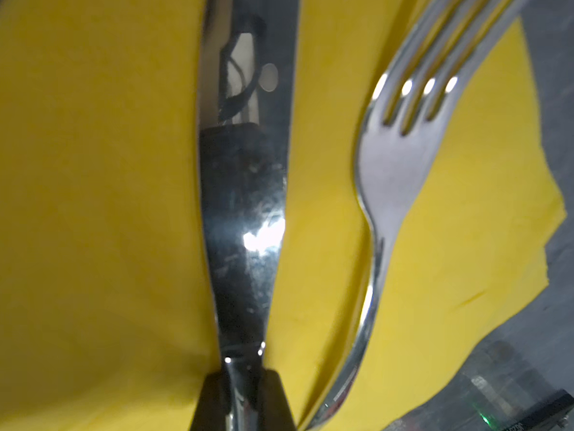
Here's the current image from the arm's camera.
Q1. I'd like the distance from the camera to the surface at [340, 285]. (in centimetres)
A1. 9.1 cm

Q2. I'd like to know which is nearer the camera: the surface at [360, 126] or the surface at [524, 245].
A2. The surface at [360, 126]

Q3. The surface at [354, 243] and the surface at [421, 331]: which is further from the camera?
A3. The surface at [421, 331]

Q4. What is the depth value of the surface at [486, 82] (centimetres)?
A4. 7.7 cm

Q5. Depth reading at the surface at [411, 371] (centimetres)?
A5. 14.6 cm

